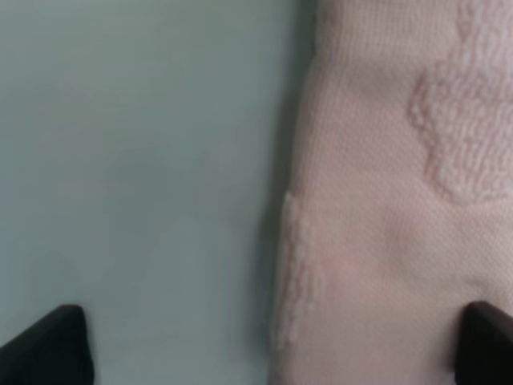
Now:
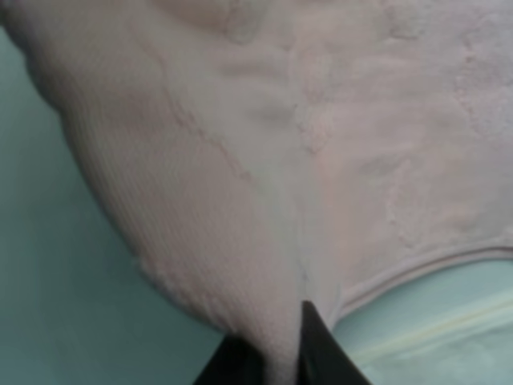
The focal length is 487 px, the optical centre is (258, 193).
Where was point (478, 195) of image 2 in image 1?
out of view
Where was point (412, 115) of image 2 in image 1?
out of view
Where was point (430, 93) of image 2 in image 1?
out of view
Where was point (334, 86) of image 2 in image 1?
out of view
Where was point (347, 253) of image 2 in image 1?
out of view
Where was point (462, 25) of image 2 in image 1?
out of view
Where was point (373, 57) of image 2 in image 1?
out of view
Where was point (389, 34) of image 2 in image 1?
out of view
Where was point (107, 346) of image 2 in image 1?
out of view
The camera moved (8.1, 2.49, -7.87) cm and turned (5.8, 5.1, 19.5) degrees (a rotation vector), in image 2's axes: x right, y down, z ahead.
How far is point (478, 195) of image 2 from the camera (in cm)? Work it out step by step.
Same point in image 1: out of view, so can't triangulate
Estimated depth ≈ 23.5 cm
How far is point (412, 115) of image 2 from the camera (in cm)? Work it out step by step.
Same point in image 1: out of view, so can't triangulate
Estimated depth ≈ 22.2 cm
